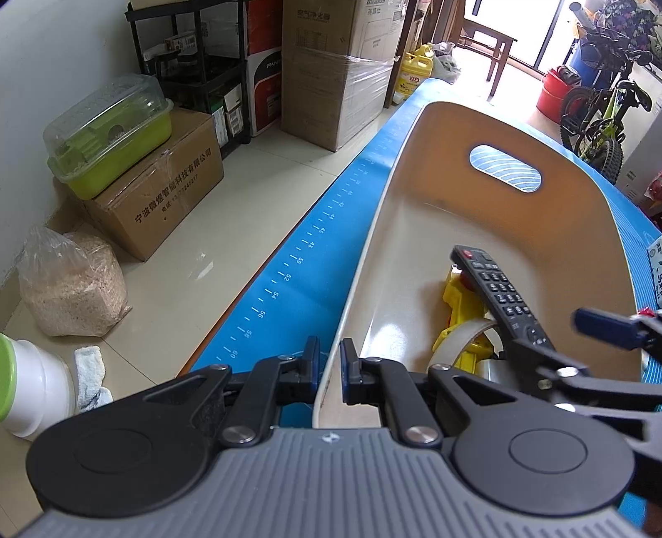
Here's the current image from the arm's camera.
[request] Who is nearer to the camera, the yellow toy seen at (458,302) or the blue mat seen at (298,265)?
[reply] yellow toy
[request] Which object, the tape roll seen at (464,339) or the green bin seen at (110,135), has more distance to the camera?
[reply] green bin
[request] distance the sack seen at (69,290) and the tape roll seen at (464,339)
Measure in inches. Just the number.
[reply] 30.0
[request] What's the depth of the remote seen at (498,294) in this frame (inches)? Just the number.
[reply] 7.6
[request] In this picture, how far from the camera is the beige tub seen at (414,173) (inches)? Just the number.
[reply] 11.5
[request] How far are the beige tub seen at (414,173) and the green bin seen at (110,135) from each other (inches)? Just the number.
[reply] 26.6
